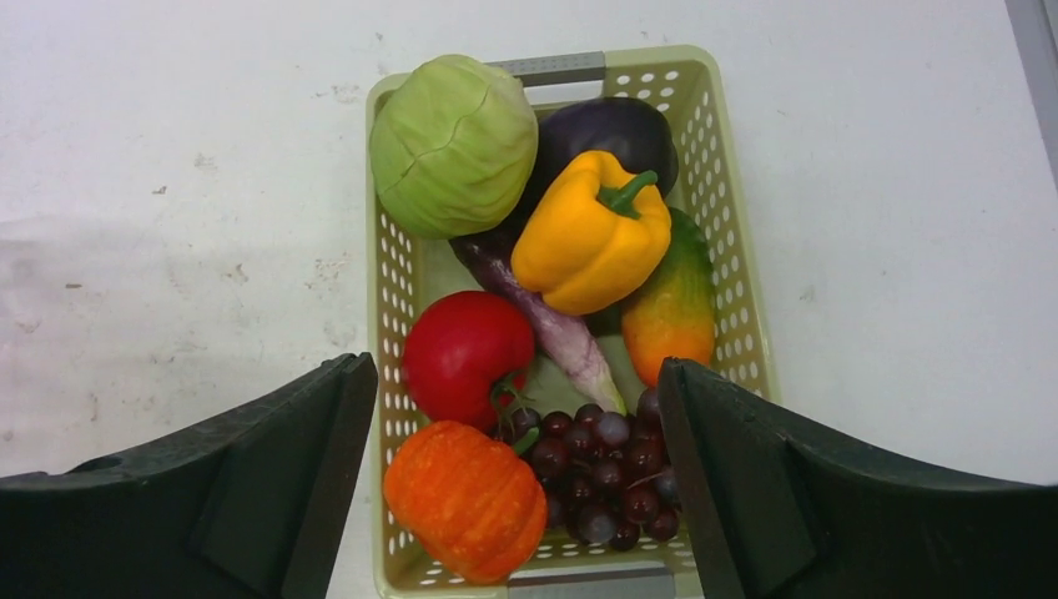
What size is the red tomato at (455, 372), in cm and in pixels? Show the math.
Actual span: about 7.8 cm
Endpoints: (426, 415), (505, 300)
Span in the image = sqrt((505 - 426)^2 + (415 - 300)^2) = 140 px
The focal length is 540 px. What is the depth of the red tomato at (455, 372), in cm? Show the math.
Depth = focal length * actual span / span in the image = 540 * 7.8 / 140 = 30.1 cm
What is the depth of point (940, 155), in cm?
38.3
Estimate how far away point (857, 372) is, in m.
0.35
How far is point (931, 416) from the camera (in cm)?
34.3
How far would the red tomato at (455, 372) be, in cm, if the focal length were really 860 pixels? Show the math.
Depth = focal length * actual span / span in the image = 860 * 7.8 / 140 = 47.9 cm
